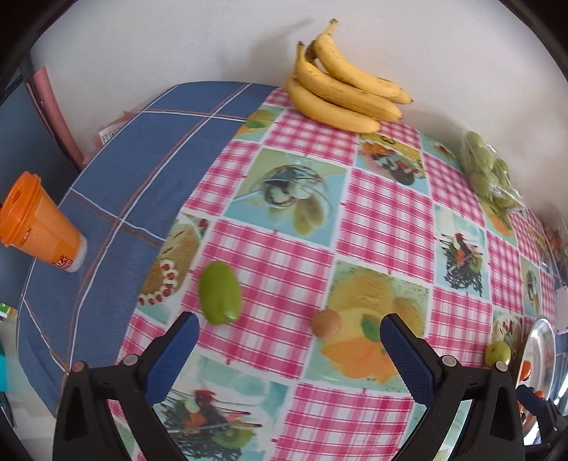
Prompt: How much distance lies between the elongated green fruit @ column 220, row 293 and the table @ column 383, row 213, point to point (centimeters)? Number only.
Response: 20.0

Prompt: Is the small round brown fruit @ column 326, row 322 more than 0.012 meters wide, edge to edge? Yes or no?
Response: yes

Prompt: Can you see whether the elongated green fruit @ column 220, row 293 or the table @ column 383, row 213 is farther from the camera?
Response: table

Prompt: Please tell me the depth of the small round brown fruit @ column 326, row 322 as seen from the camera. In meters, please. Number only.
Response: 0.168

